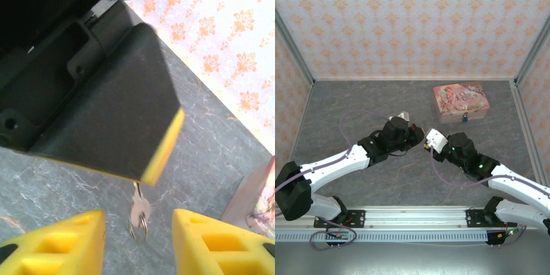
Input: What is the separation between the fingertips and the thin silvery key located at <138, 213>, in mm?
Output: approx. 232 mm
